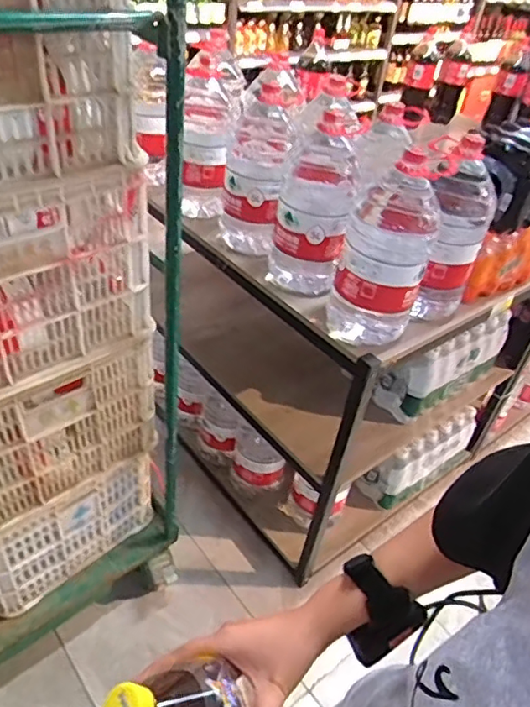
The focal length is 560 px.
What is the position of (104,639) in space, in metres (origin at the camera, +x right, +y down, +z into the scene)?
(-0.401, 0.712, 1.406)

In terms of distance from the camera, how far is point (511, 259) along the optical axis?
3.902ft

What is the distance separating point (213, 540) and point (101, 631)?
1.262 ft

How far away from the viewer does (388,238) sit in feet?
3.05

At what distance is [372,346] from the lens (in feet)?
3.43

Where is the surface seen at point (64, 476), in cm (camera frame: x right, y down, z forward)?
(-39.1, 24.0, 110.2)

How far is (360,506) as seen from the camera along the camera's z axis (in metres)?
1.69

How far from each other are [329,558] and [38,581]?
2.543 feet

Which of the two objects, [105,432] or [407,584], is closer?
[407,584]

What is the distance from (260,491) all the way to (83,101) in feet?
4.07

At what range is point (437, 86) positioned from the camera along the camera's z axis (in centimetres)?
198.5

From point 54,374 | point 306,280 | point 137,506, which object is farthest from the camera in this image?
point 137,506

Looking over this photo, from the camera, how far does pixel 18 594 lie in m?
1.23

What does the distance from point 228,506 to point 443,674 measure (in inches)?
58.00

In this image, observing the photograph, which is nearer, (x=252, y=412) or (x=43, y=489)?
(x=43, y=489)

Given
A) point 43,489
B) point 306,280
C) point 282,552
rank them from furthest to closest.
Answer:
point 282,552
point 306,280
point 43,489

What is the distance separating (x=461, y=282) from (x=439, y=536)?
74.5 centimetres

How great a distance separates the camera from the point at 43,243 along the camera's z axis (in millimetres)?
791

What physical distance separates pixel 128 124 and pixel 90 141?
5.8 cm

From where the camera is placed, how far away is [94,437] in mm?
1093

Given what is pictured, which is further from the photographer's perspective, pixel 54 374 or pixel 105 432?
pixel 105 432

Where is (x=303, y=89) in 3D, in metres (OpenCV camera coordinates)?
(0.116, -0.782, 1.672)

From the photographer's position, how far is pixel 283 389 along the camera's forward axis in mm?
1560
